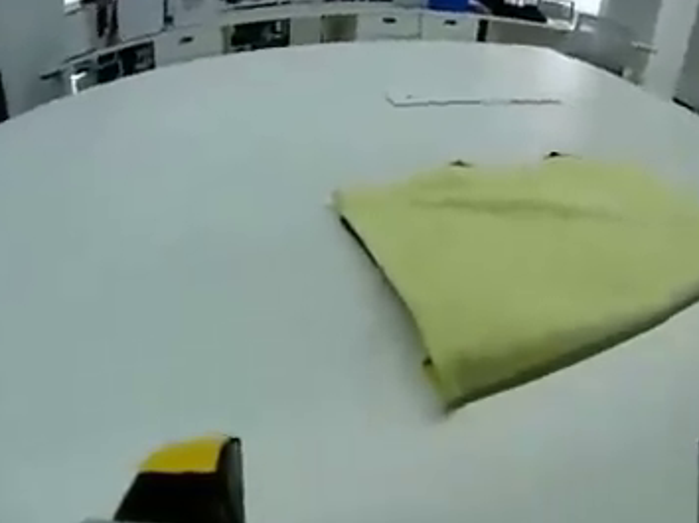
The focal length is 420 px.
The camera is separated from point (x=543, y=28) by 2.490 m.
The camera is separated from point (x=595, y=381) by 0.184 m.
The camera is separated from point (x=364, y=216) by 0.318 m.
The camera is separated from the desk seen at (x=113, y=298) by 0.267 m.
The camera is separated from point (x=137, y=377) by 0.212 m.
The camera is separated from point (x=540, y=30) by 2.505 m.
